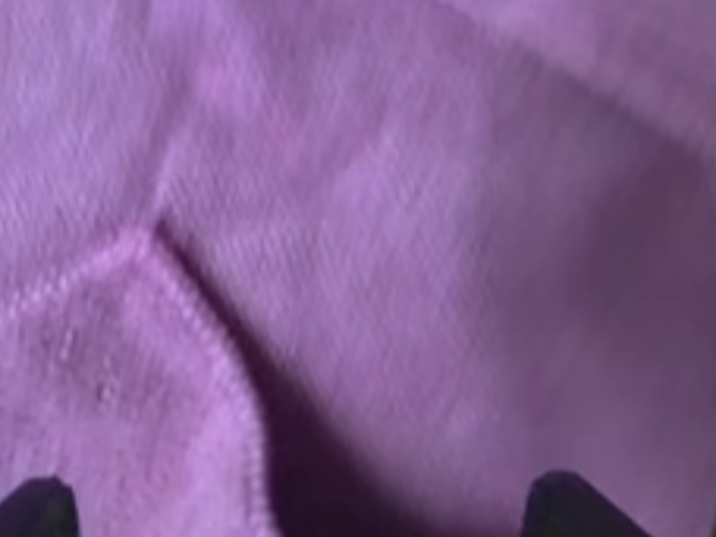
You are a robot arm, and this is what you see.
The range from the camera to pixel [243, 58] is 19 centimeters.
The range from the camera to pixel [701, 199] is 20 centimeters.
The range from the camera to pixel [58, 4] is 19 centimeters.
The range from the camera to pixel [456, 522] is 21 centimeters.
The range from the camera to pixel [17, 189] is 19 centimeters.
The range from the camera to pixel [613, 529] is 8 centimeters.
